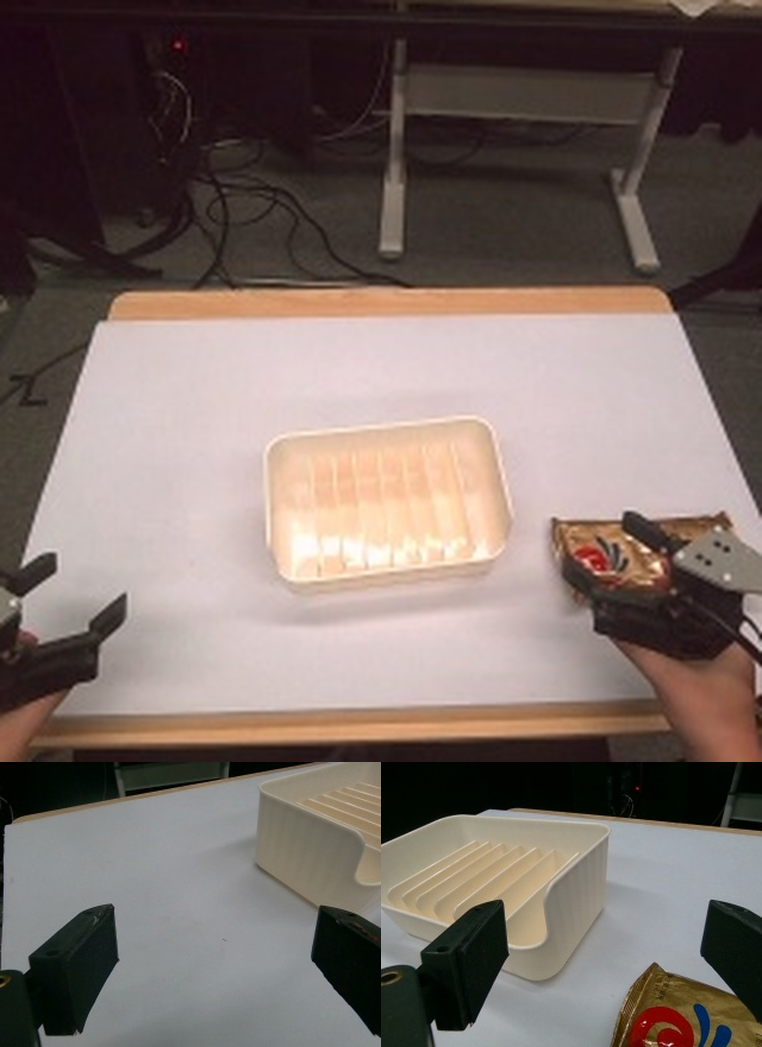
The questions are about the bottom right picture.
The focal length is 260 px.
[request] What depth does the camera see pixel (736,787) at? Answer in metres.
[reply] approx. 1.341 metres
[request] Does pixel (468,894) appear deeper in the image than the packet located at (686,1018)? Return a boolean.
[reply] true
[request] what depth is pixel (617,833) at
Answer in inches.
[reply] approx. 17.8 inches
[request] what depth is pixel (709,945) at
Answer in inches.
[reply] approx. 3.6 inches
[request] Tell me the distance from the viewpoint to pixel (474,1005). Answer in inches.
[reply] approx. 2.8 inches
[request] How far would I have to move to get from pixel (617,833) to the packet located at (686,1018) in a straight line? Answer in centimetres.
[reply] approx. 35.6 centimetres
